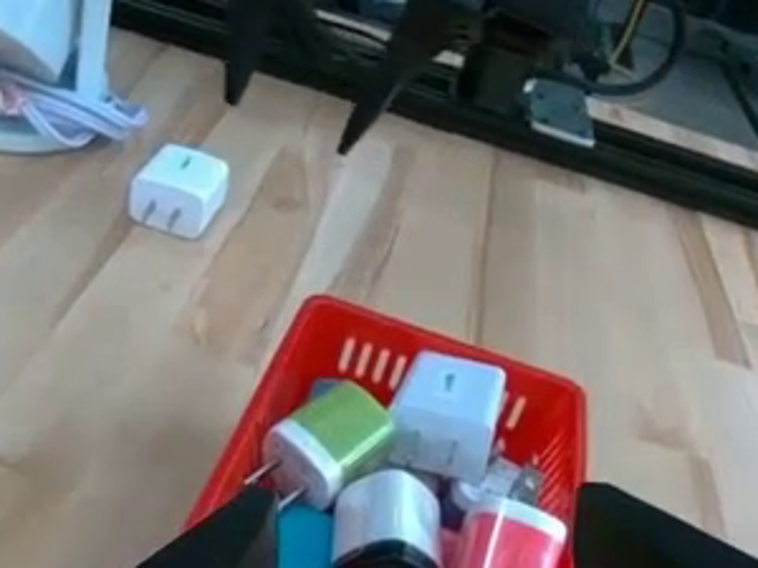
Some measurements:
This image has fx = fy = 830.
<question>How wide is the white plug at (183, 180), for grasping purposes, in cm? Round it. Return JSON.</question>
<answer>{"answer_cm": 4}</answer>
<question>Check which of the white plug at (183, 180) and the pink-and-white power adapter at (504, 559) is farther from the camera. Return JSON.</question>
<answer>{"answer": "white plug"}</answer>
